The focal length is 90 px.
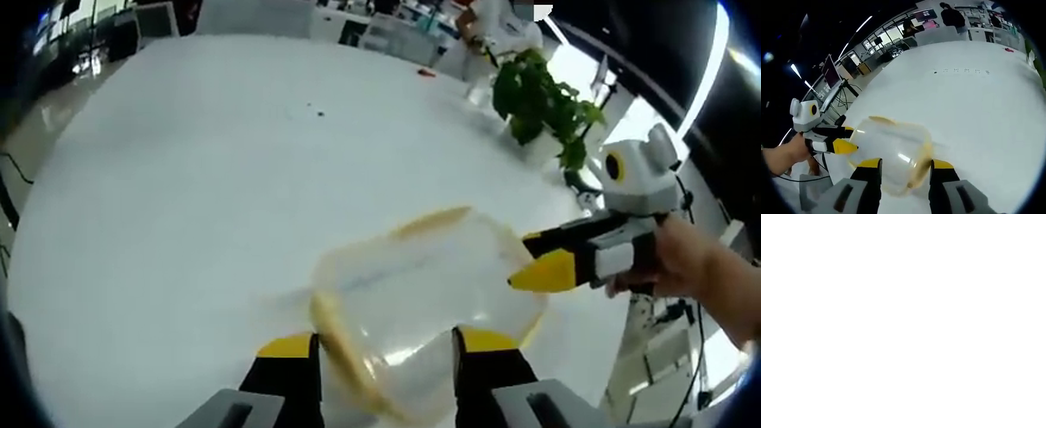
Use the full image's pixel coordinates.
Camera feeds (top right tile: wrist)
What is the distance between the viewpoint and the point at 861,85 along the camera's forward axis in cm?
321.6

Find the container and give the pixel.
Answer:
(890, 151)

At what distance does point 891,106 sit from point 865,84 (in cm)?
321.7

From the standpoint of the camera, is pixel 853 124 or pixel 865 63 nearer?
pixel 853 124

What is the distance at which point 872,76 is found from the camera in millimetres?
3281

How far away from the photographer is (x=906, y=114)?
0.266 m

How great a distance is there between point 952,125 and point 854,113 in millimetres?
453

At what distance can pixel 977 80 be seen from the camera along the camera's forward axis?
21.1 cm

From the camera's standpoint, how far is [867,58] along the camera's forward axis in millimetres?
3548

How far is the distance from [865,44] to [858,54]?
2.401 ft

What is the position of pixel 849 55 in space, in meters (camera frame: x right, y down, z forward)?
(-3.064, -3.283, 3.889)

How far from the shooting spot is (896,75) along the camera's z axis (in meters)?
0.485

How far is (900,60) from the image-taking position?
2.136 feet

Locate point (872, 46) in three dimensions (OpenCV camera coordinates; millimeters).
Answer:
(-1607, -3366, 3628)

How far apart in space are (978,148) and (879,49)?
4.982m

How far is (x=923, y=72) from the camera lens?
1.217 ft

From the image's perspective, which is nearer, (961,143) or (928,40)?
(961,143)

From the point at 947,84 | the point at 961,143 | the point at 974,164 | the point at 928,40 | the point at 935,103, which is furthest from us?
the point at 928,40
